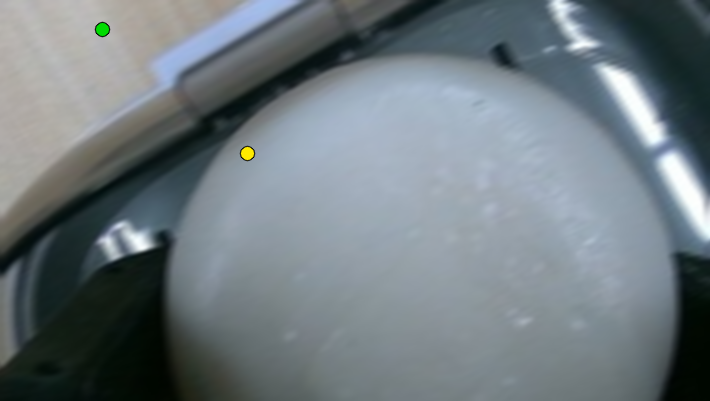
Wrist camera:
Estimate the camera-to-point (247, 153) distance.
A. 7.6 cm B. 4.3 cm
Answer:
A.
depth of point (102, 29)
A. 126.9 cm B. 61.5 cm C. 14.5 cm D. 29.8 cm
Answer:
C.
